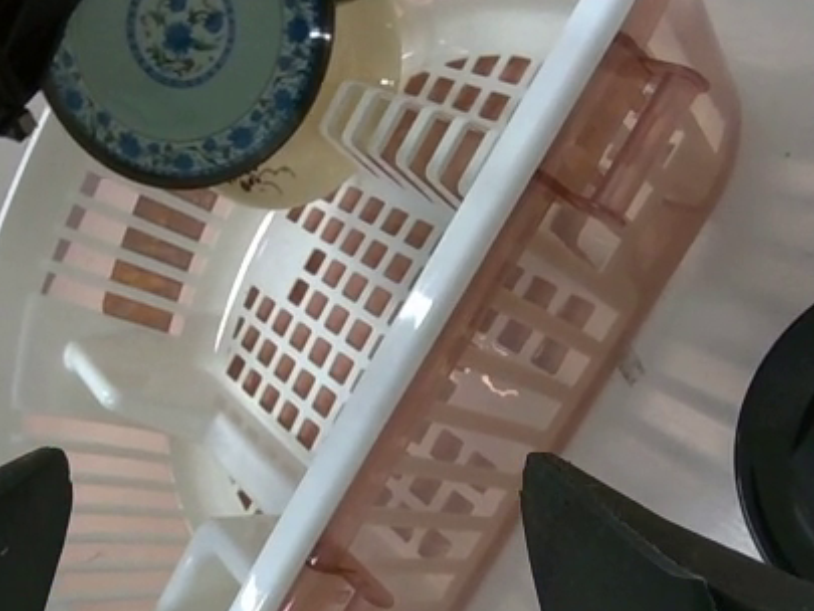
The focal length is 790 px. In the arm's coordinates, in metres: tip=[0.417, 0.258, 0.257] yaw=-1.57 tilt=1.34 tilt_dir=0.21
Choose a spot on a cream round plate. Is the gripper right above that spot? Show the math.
Cream round plate: at (356, 51)
Going straight down, the gripper lands at: (709, 585)
Gap right in the image: about -0.120 m
Gap up in the image: about 0.300 m
Image right, in the arm's axes = (cos(yaw), sin(yaw)) = (cos(-1.57), sin(-1.57)) = (0.001, -1.000)
Image up, in the arm's axes = (-sin(yaw), cos(yaw)) = (1.000, 0.001)
Move = gap right * image right + gap up * image up = -0.120 * (0.001, -1.000) + 0.300 * (1.000, 0.001) = (0.300, 0.120) m
Target = tip + move = (0.417, 0.258) + (0.300, 0.120) = (0.717, 0.378) m
Length of the move = sqrt(0.300^2 + 0.120^2) = 0.323 m
Lined up (within 0.02 m)? 0.323 >= 0.02, so no
